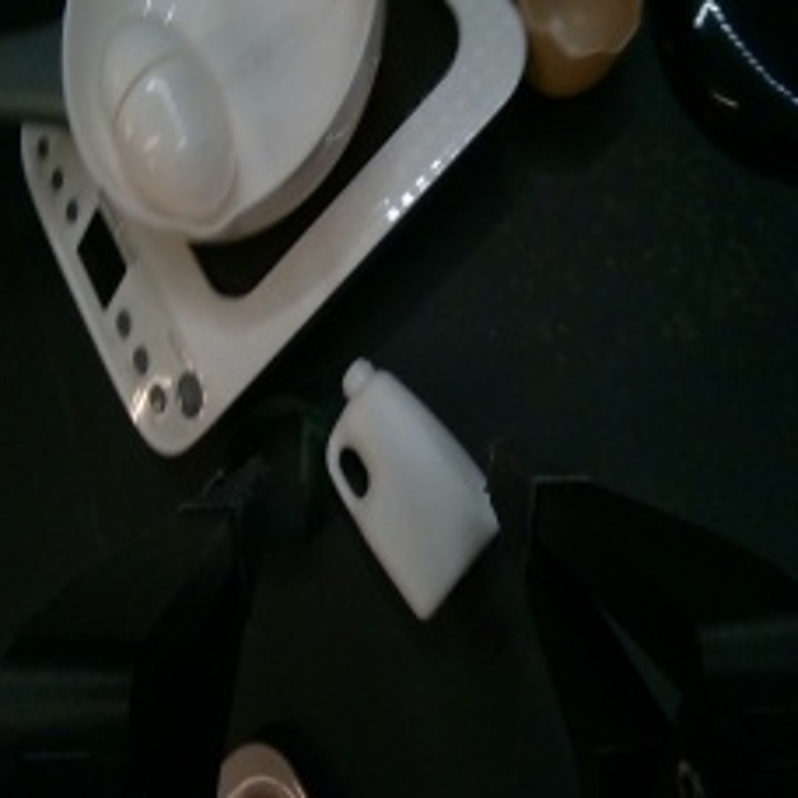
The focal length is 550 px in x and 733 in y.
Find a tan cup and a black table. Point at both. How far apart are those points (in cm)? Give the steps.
Tan cup: pixel (586, 12), depth: about 20.2 cm
Black table: pixel (652, 285), depth: about 20.1 cm
Gap in the image plane: about 8.0 cm
Depth gap = 20.2 - 20.1 = 0.1 cm
Straight-line distance = sqrt(gap in the image plane^2 + depth gap^2) = sqrt(8.0^2 + 0.1^2) = 8.0 cm
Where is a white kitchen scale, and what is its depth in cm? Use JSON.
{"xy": [225, 348], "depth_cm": 20.7}
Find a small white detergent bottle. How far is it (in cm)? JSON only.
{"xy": [411, 488], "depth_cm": 19.2}
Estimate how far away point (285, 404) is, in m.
0.21
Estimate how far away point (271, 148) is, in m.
0.20
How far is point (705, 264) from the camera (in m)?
0.20
